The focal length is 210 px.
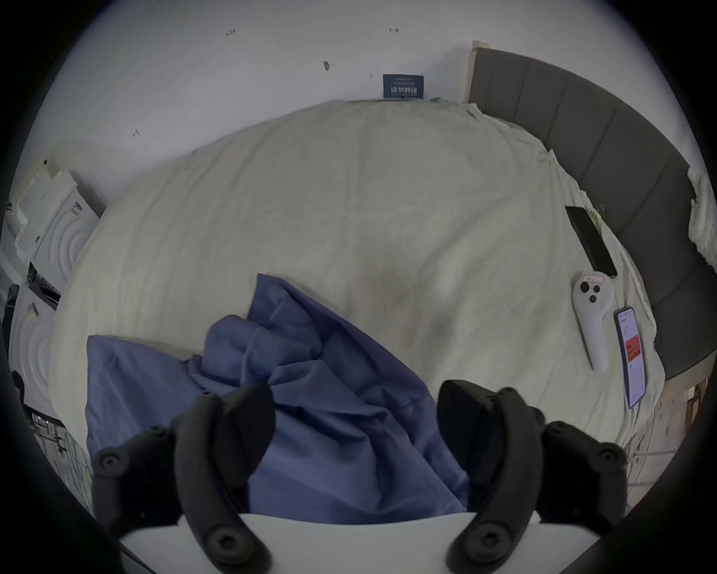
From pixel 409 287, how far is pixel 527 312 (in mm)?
144

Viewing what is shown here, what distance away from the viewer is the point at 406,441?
13.1cm

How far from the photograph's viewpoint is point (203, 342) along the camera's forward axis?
0.658 ft

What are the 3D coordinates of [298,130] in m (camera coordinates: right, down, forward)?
(-0.165, -0.430, 0.464)

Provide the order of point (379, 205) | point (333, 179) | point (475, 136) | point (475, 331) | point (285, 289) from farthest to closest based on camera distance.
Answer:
point (475, 136) > point (333, 179) > point (379, 205) > point (285, 289) > point (475, 331)

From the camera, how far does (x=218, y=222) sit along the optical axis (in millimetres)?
295

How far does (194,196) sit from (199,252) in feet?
0.709

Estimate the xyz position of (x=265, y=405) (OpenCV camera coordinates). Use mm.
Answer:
(-46, 57, 87)

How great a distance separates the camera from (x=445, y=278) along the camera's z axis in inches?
8.47

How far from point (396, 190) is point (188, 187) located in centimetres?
51.6

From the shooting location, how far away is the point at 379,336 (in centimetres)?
19.3

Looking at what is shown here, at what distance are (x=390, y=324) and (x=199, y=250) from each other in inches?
11.94

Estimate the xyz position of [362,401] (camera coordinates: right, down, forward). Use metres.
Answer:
(0.003, 0.091, 0.155)

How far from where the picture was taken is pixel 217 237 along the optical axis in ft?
0.909

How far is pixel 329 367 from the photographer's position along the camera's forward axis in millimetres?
177

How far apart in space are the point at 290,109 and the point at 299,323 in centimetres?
93.4

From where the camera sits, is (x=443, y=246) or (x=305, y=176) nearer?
(x=443, y=246)

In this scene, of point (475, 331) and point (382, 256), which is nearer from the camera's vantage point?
point (475, 331)

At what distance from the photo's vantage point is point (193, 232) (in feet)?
0.961

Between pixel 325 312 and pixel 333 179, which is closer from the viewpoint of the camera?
pixel 325 312

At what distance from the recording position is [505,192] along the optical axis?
272 millimetres

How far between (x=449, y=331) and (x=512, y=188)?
0.948 ft

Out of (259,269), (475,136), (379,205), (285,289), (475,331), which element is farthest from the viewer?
(475,136)
